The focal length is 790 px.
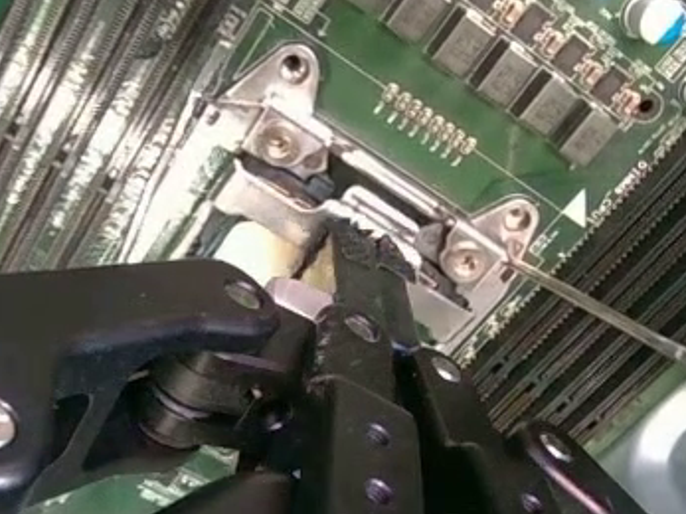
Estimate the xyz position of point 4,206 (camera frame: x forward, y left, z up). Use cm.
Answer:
(15.9, 7.0, 1.0)

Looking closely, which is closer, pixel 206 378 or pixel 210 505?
pixel 210 505

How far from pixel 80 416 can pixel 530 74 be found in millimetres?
105

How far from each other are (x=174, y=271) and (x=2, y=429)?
0.146 ft

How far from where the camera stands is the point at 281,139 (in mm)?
153

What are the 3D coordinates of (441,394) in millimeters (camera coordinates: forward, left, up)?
(117, -15, -21)

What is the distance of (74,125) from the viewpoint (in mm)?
153

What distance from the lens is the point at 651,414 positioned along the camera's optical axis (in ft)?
0.64

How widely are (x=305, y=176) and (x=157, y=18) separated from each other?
4.1 centimetres

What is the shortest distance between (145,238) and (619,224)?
99mm

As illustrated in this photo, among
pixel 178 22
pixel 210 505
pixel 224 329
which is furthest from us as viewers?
pixel 178 22

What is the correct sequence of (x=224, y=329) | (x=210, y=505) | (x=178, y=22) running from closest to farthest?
(x=210, y=505) → (x=224, y=329) → (x=178, y=22)

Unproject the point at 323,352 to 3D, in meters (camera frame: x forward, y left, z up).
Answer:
(0.110, 0.003, -0.014)

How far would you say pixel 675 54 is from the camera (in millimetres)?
155

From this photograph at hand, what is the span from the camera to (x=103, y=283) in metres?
0.10

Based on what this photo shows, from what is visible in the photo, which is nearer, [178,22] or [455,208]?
[178,22]

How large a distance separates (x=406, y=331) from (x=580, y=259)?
55 millimetres

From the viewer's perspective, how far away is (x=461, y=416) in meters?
0.11

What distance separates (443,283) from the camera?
16.8 centimetres

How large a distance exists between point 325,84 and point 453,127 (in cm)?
2.7

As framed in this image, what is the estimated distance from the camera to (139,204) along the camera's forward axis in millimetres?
161

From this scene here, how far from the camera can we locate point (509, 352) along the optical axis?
18.1cm

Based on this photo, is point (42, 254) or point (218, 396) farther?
point (42, 254)
